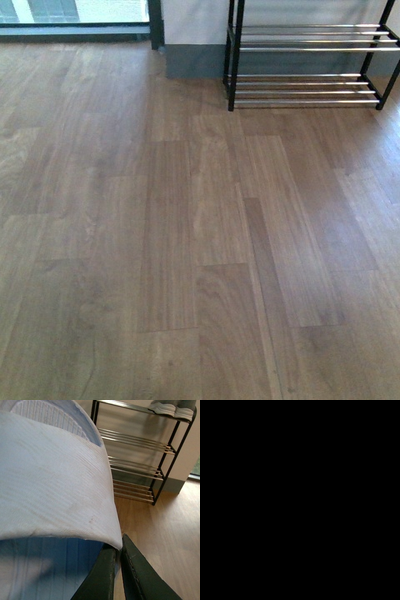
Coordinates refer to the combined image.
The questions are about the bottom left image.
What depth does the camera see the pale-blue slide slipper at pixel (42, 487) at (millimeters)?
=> 73 millimeters
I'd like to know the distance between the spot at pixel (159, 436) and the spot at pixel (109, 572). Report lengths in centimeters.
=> 108.2 centimeters
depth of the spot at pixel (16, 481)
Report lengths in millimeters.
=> 73 millimeters
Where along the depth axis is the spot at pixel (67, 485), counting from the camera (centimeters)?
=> 7.9 centimeters
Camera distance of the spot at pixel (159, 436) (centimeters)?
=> 100.0 centimeters
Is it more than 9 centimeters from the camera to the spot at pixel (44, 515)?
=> no
